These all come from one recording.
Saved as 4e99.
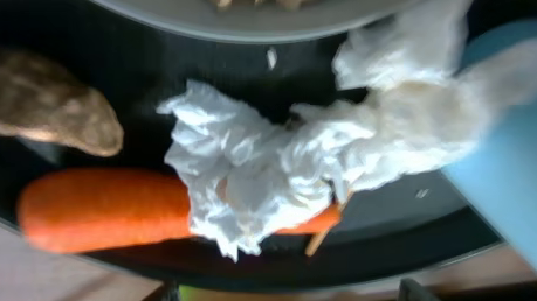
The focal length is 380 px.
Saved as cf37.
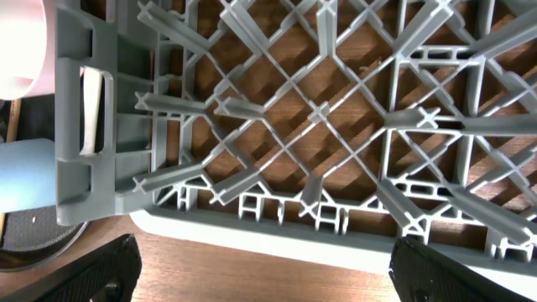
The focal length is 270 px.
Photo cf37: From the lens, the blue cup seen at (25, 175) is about 25.7 centimeters away.
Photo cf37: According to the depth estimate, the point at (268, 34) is 23.8 centimeters from the camera.
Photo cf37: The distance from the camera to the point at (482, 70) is 19.2 centimeters.
